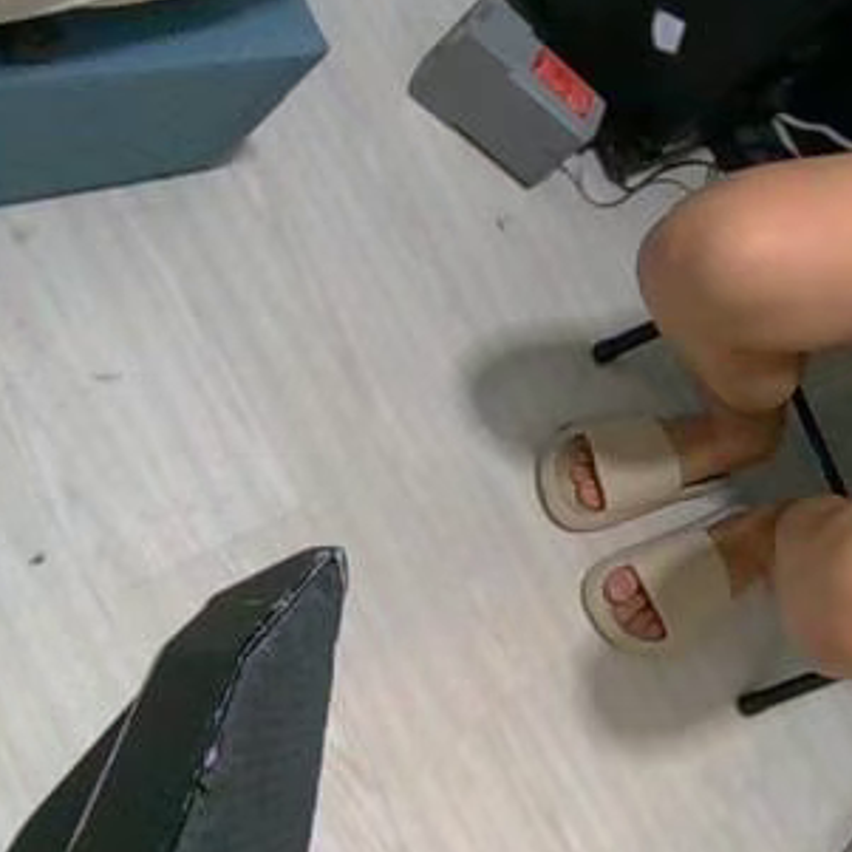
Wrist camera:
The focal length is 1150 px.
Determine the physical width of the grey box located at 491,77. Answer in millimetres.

173 mm

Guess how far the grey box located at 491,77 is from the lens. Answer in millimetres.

1151 mm

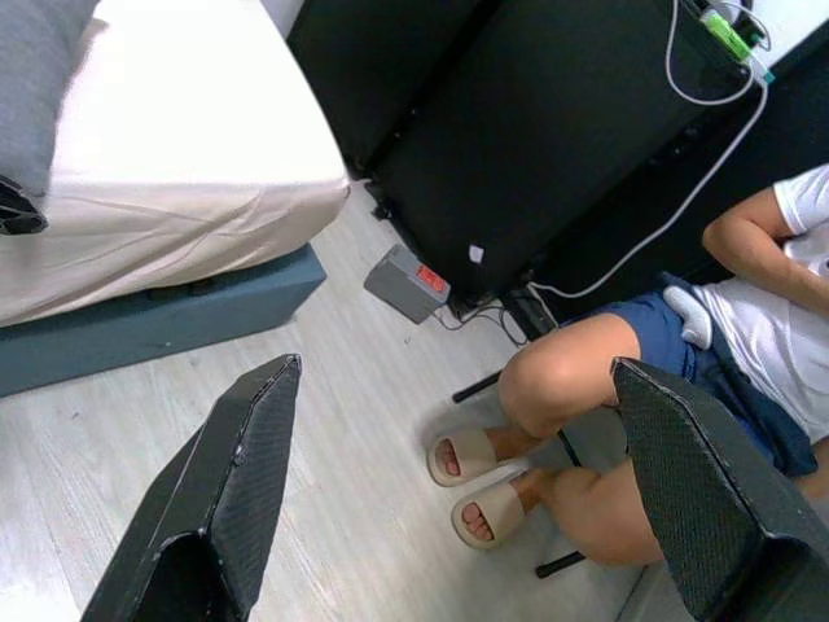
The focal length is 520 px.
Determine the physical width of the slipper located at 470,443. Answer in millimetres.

98 mm

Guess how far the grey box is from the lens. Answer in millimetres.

1197 mm

